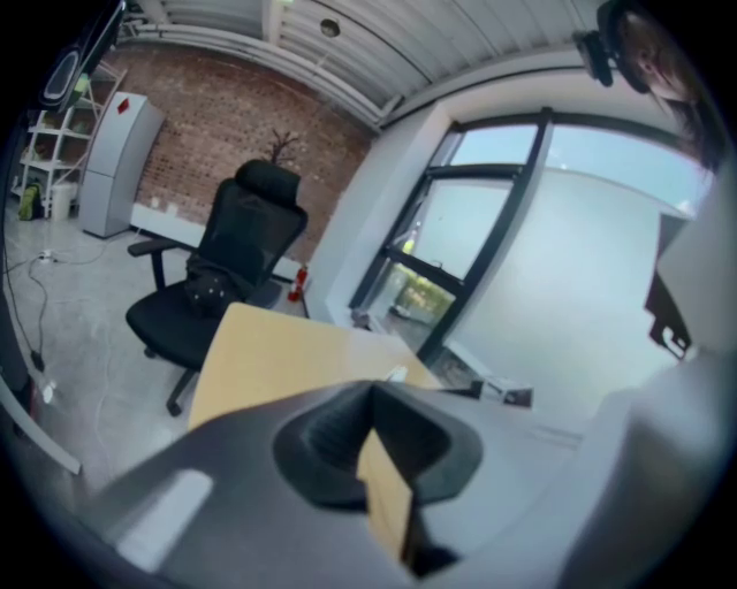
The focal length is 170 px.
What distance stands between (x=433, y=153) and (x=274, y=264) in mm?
1690

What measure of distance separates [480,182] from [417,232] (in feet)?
2.14

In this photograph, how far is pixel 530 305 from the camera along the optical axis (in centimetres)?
66.6

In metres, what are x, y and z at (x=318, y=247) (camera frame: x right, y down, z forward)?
(-0.719, -0.658, 2.301)

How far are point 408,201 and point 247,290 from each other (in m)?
1.43

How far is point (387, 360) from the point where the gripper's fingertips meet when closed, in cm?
43.4

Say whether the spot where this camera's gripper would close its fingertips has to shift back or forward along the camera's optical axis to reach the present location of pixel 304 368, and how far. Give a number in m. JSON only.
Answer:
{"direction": "forward", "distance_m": 0.220}

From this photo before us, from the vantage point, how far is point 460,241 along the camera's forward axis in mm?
1104

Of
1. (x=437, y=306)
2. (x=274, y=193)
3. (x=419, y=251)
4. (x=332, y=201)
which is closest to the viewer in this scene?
(x=274, y=193)

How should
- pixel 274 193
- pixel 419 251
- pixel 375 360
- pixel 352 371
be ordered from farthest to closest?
pixel 419 251 > pixel 274 193 > pixel 375 360 > pixel 352 371

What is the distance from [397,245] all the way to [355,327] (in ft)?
2.73

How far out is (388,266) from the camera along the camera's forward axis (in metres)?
1.65

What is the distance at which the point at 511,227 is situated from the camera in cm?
72.7

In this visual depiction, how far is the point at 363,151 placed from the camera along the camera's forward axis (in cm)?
202.2

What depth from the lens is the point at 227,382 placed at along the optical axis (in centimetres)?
21.0

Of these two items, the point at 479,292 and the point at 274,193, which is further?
the point at 479,292

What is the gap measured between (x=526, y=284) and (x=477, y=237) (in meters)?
0.45

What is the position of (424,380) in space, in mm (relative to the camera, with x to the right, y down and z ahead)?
(170, 270, 507)

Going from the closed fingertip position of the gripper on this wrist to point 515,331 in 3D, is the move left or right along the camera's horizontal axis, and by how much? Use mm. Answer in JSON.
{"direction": "right", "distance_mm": 695}

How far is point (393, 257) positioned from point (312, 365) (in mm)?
1263

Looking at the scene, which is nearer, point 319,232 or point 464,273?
point 464,273

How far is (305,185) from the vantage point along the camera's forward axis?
76.48 inches

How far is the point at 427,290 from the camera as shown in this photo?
1290 mm

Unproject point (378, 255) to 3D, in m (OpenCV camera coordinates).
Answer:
(0.071, -0.363, 1.571)

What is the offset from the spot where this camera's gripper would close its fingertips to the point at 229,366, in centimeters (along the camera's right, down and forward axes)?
(-24.7, 6.8, 12.6)

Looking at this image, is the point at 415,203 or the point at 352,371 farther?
the point at 415,203

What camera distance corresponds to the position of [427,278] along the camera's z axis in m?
1.16
